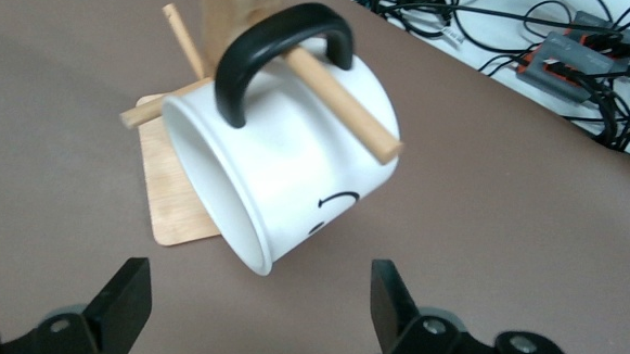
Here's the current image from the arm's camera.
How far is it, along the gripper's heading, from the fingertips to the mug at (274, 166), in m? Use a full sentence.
Ignoring sideways offset, the mug at (274, 166) is ahead of the fingertips along the gripper's axis by 0.010m.
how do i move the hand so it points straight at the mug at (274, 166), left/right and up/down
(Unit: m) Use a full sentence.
For the TCP to aim directly at the mug at (274, 166), the required in-plane correction is 0.006m to the right and 0.046m up.
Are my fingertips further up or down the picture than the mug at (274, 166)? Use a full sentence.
The fingertips are further down in the picture.
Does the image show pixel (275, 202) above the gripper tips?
Yes.
